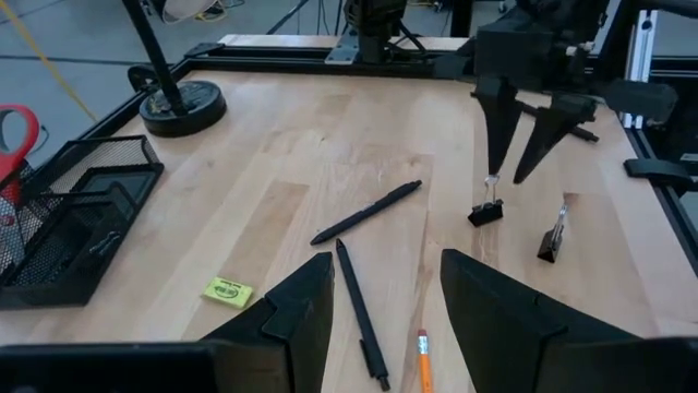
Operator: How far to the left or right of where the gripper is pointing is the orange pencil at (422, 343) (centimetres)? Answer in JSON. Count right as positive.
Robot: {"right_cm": 4.4}
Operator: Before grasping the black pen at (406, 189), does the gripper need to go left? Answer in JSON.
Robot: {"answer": false}
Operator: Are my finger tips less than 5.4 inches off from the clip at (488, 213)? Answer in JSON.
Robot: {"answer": false}
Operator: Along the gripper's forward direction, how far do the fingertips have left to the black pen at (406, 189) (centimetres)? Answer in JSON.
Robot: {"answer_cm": 27.8}
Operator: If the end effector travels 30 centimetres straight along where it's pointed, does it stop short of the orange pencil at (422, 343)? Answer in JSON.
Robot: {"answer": false}
